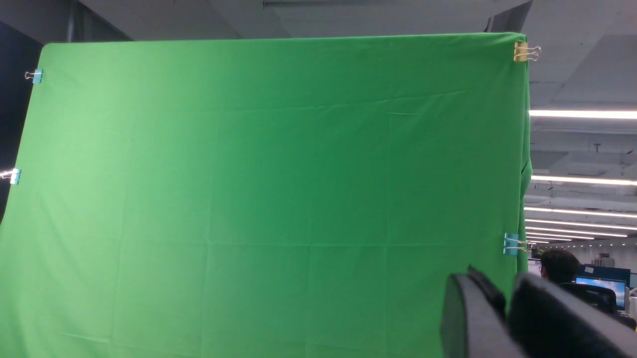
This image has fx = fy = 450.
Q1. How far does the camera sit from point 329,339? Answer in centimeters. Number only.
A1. 68.4

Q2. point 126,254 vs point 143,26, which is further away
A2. point 143,26

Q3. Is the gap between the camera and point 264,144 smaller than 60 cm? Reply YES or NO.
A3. NO

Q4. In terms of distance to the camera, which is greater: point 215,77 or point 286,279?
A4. point 215,77

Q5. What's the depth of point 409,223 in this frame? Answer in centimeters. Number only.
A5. 68.3

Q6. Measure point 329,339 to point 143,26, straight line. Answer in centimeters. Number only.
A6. 289.8

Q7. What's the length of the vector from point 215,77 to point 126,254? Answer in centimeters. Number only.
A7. 36.6

